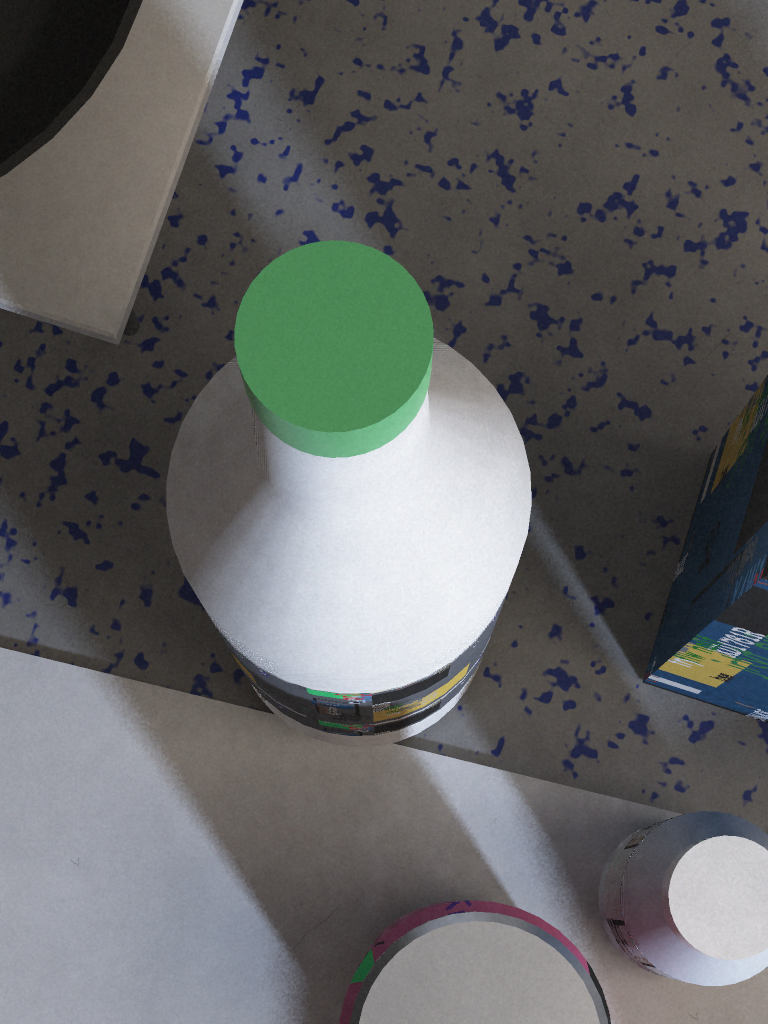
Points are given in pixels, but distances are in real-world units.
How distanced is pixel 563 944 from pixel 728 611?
84 mm

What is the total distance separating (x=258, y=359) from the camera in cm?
29.5

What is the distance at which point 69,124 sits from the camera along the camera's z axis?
52.3 centimetres

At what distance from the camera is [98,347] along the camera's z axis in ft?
2.003

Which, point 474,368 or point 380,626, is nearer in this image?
point 380,626

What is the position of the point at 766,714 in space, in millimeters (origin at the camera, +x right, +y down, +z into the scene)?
(111, 59, 572)

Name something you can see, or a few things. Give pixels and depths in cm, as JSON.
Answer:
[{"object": "bottle", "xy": [349, 499], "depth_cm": 34.0}]

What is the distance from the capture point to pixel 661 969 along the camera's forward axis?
20.07 inches

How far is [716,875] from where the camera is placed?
484mm

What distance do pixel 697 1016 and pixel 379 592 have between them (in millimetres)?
249

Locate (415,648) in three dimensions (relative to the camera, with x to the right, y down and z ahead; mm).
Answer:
(6, 28, 397)

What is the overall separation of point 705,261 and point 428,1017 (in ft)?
0.927

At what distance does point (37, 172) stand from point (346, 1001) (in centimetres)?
23.0

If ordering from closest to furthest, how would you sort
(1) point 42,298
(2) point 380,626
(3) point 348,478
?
(3) point 348,478
(2) point 380,626
(1) point 42,298

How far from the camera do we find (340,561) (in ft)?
1.201

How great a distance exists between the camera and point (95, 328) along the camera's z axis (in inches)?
20.17

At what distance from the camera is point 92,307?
0.513 metres

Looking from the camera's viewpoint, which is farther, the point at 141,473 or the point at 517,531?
the point at 141,473
